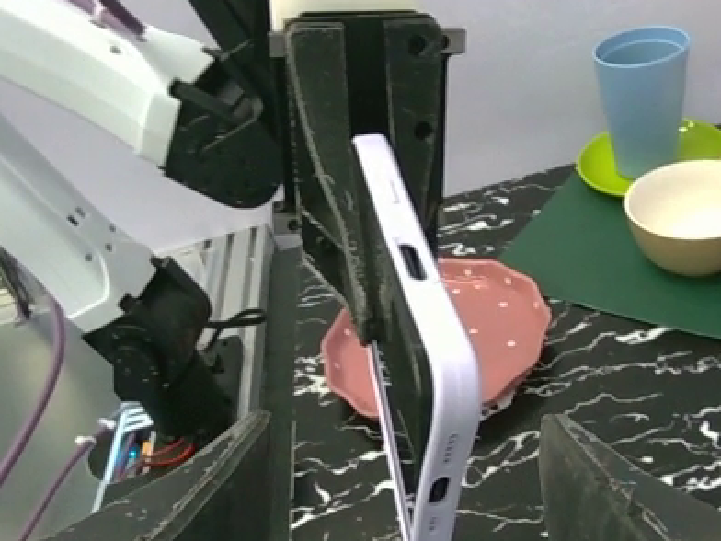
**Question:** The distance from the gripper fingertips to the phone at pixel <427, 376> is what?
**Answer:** About 26 mm.

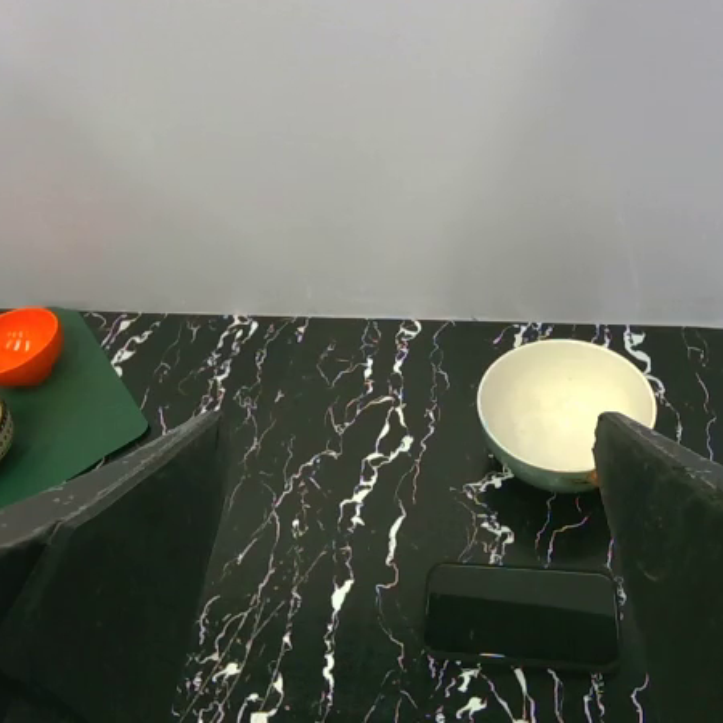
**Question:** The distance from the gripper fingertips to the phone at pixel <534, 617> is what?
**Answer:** About 403 mm.

